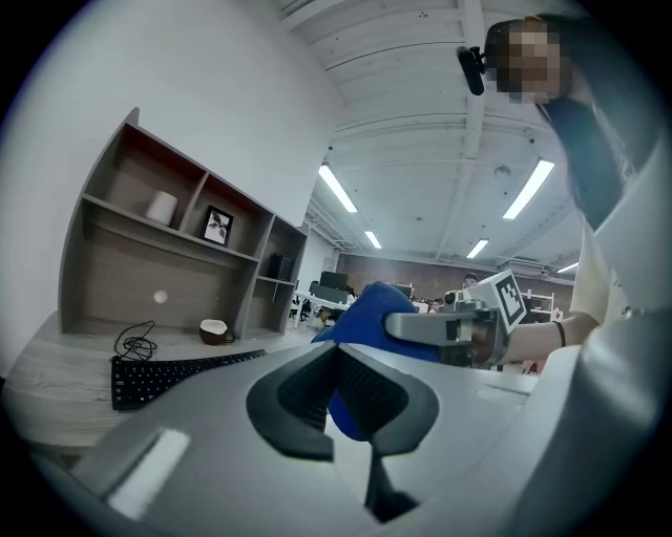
Prompt: Camera distance of pixel (408, 200)? Report lengths in meters. A rough figure will do. Tell me briefly.
Response: Pixel (408, 200) has a depth from the camera of 2.8 m.

Prompt: depth from camera for pixel (391, 249)
Report lengths in meters. A rough figure will do. Tell me briefly.
Response: Looking through the camera, pixel (391, 249) is about 5.2 m away.

Prompt: How much distance lies between pixel (408, 200) and the cloth seen at (368, 309), point to point? Report lengths in meters. A rough figure will do. Use a full sentence.
Response: A straight line from pixel (408, 200) to the cloth seen at (368, 309) would be 3.3 m long.

Prompt: What depth does the camera see pixel (353, 260) at? Report lengths in meters. A rough figure will do. Tell me briefly.
Response: The camera is separated from pixel (353, 260) by 5.5 m.

Prompt: Which is further off, the cloth seen at (368, 309) or pixel (335, 213)? Use a full sentence.
Response: Of the cloth seen at (368, 309) and pixel (335, 213), the one farther from the camera is pixel (335, 213).

Prompt: Pixel (335, 213) and pixel (456, 272): distance? Report lengths in meters. A rough figure will do. Tell me briefly.
Response: As the crow flies, pixel (335, 213) to pixel (456, 272) is 4.2 m.

Prompt: Could you work out the distance between pixel (391, 249) and pixel (311, 253)? Report lengths in meters. A rough figure will do. Tell me briefly.
Response: As the crow flies, pixel (391, 249) to pixel (311, 253) is 2.7 m.

Prompt: Which is the far one, pixel (378, 185) or pixel (311, 253)? Use a full sentence.
Response: Depth comparison of pixel (378, 185) and pixel (311, 253): the farther is pixel (311, 253).

